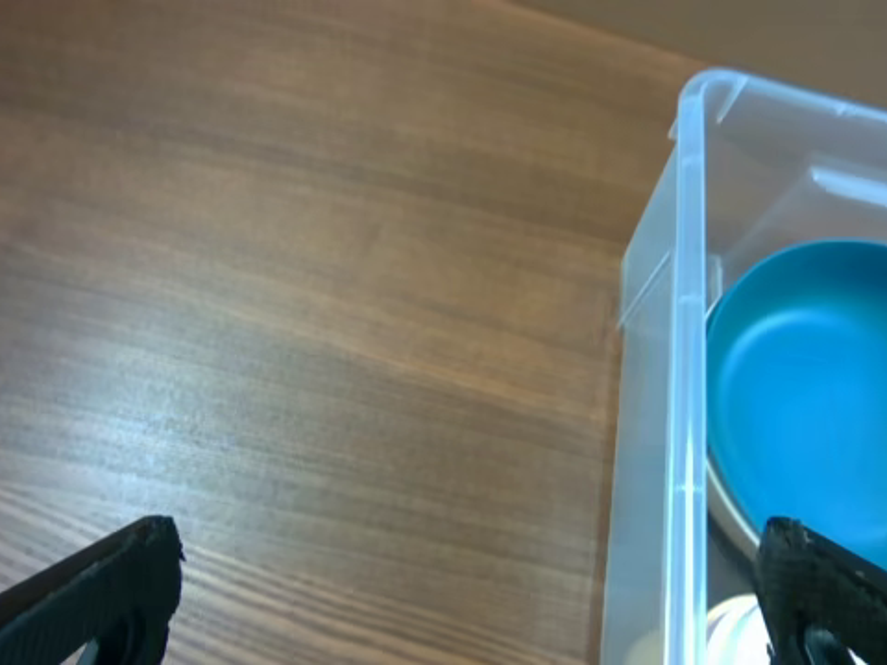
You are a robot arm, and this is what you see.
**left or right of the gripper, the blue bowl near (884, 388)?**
right

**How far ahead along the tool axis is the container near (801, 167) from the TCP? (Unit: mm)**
284 millimeters

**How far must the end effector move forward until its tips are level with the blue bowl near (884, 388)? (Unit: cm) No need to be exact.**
23 centimeters

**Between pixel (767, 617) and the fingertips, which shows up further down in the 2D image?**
pixel (767, 617)

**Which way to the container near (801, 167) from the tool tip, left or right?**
right

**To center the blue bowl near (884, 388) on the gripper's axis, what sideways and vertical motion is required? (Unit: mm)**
right by 246 millimeters / down by 114 millimeters

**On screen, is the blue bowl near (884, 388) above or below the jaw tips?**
above

